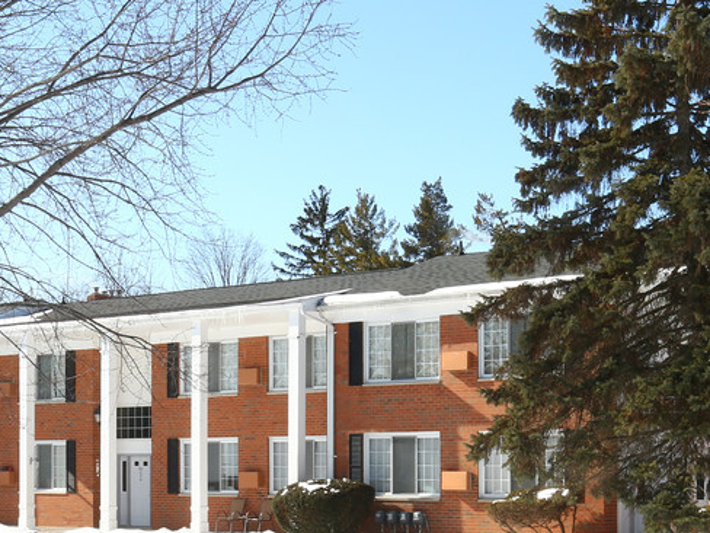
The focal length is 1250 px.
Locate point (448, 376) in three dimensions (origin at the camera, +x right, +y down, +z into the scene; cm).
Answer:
(195, 228, 2576)

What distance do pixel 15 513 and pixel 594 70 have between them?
2292 centimetres

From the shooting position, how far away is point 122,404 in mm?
31505

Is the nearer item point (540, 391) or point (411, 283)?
point (540, 391)

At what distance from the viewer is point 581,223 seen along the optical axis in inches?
601

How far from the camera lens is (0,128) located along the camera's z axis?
48.8 feet

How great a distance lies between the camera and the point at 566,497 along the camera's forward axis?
48.3 feet

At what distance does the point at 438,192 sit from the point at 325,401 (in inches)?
1287

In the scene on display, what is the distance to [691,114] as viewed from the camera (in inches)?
574

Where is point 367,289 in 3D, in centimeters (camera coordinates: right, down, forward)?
(29, 53, 2856)

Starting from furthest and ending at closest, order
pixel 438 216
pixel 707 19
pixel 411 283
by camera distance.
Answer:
pixel 438 216, pixel 411 283, pixel 707 19

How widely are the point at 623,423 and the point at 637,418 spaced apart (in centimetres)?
17

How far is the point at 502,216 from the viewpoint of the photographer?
16409mm

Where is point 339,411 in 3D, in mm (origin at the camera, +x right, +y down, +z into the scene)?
(-328, 3171, 27193)

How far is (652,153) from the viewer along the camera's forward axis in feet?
49.1

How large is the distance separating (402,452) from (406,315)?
9.58 feet

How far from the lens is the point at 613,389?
558 inches

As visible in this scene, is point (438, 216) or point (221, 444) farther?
point (438, 216)

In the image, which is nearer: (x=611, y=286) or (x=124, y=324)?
(x=611, y=286)

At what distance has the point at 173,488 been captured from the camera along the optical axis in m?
30.5

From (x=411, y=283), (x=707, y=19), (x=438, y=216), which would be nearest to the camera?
(x=707, y=19)

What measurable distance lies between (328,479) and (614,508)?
6555 mm

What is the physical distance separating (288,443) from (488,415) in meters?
5.25
